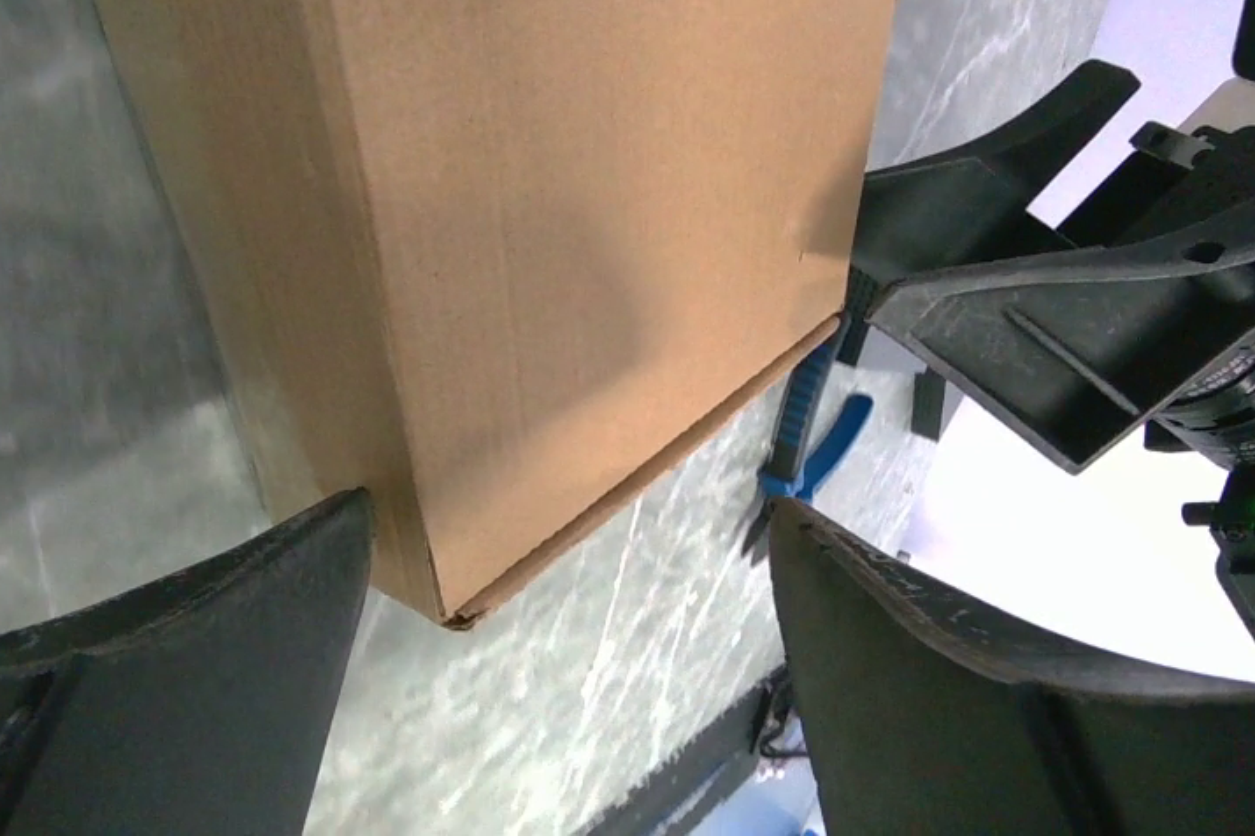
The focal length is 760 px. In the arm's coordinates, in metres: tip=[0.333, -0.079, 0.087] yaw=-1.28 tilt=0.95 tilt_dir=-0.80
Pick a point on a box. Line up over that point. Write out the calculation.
Box: pixel (516, 187)
Where the gripper would land: (524, 486)
Offset right in the image ≈ -0.001 m
Offset up in the image ≈ 0.060 m
Image right, in the arm's axes = (cos(yaw), sin(yaw)) = (cos(-1.28), sin(-1.28)) = (0.287, -0.958)
Image up, in the arm's axes = (-sin(yaw), cos(yaw)) = (0.958, 0.287)
Move = offset right × image right + offset up × image up = -0.001 × (0.287, -0.958) + 0.060 × (0.958, 0.287) = (0.057, 0.018) m
New position = tip + move = (0.333, -0.079) + (0.057, 0.018) = (0.390, -0.061) m
Length of the move = √(0.057² + 0.018²) = 0.060 m
Already lined up (within 0.02 m)? 0.060 ≥ 0.02, so no
